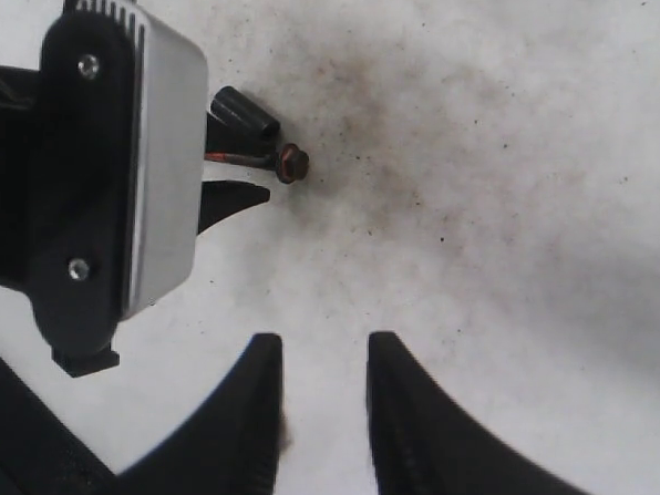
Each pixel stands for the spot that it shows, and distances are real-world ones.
### Next, the distance between the spot at pixel 216,257 and the spot at pixel 82,18.
Approximately 20.0 centimeters.

### Quick one: depth of the spot at pixel 142,472?
It's 6.9 centimeters away.

### How far from the camera would you say the spot at pixel 216,257 is?
I'd estimate 30.9 centimeters.

### If you measured from the camera, how much farther would the spot at pixel 230,132 be than the spot at pixel 536,148?
It's 4.2 centimeters farther away.

### In this picture, how far from the camera is the spot at pixel 82,18?
Depth: 11.7 centimeters.

### Who is nearer to the camera, the spot at pixel 294,84 or the spot at pixel 102,255?
The spot at pixel 102,255 sits closer.

